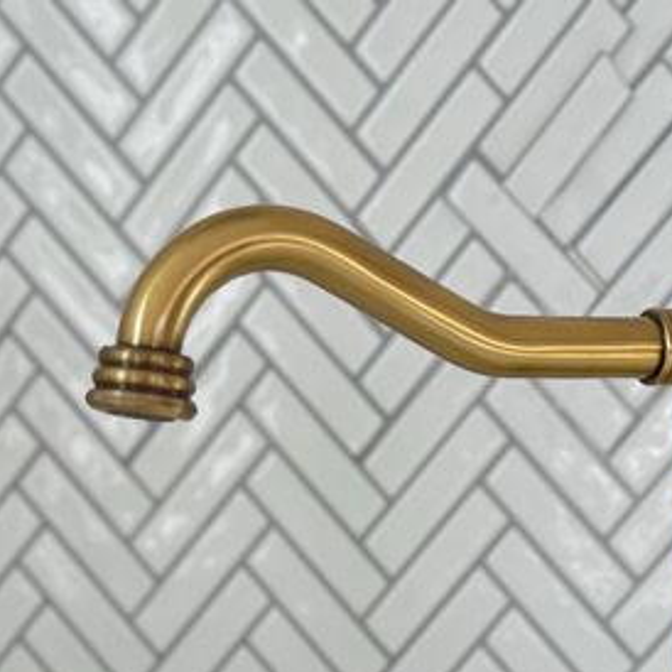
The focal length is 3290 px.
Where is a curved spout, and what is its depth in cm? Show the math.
Pixel: (361, 285)
Endpoints: (131, 300), (660, 329)
Size in pixels = √((660 - 131)² + (329 - 300)²) = 530 px
True size ≈ 15.4 cm
Depth = focal length · true size / size in pixels = 3290 · 15.4 / 530 = 95.6 cm
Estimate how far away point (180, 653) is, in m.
1.270
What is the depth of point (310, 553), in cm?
125.2
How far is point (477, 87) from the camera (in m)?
1.216
